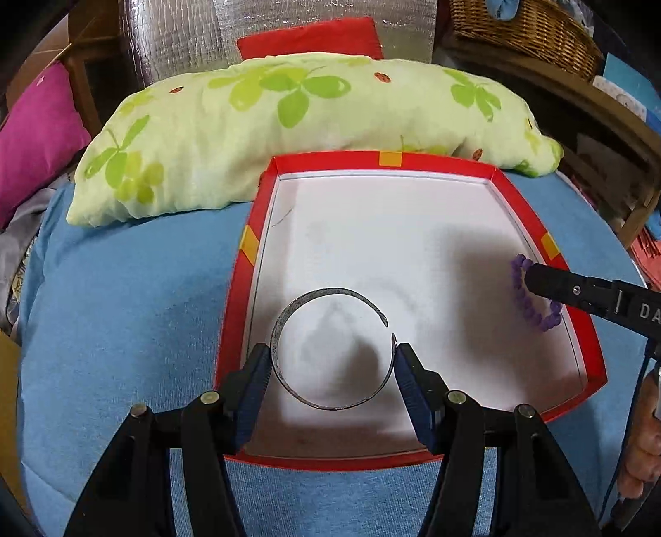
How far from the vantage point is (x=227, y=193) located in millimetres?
232

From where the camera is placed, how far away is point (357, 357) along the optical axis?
0.148 metres

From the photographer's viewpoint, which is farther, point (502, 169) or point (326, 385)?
point (502, 169)

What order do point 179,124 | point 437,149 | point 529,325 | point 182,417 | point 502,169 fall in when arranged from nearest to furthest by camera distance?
point 182,417 → point 529,325 → point 179,124 → point 437,149 → point 502,169

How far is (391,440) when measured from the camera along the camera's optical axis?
11.8 centimetres

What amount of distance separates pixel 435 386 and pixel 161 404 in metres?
0.170

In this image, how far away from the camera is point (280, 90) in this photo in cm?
19.0

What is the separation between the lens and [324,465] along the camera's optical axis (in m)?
0.099

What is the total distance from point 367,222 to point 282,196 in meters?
0.090

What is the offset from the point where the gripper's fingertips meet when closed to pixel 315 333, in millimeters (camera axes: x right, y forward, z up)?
(-9, 28, 4)

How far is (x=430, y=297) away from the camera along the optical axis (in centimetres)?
17.0

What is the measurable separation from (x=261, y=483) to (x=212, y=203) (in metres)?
0.252

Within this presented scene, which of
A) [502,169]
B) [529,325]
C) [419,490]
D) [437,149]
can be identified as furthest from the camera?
[502,169]

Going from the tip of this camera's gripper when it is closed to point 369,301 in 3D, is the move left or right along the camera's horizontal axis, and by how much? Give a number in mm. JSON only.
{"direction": "right", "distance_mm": 27}

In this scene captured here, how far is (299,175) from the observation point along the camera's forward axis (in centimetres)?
25.4

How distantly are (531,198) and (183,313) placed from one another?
43.4cm

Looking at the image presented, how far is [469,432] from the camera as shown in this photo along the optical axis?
0.191 feet

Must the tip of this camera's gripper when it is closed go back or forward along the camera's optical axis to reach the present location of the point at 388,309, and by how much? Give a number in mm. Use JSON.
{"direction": "forward", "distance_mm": 35}

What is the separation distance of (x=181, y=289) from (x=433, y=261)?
0.207m

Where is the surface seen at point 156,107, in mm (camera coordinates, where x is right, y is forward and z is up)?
(-205, 190, 209)

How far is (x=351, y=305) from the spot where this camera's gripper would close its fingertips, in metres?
0.046

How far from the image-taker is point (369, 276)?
7.16 inches

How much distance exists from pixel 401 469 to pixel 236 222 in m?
0.244

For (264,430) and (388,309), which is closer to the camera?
(264,430)

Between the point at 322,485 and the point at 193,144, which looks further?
the point at 193,144

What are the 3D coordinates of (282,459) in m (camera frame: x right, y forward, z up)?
(-0.025, 0.107, -0.091)

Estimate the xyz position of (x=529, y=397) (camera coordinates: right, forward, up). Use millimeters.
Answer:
(136, 121, -78)
